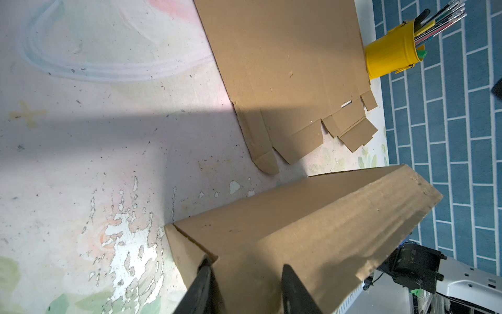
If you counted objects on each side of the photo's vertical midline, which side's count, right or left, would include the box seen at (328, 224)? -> right
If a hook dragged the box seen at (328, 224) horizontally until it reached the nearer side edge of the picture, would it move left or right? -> right
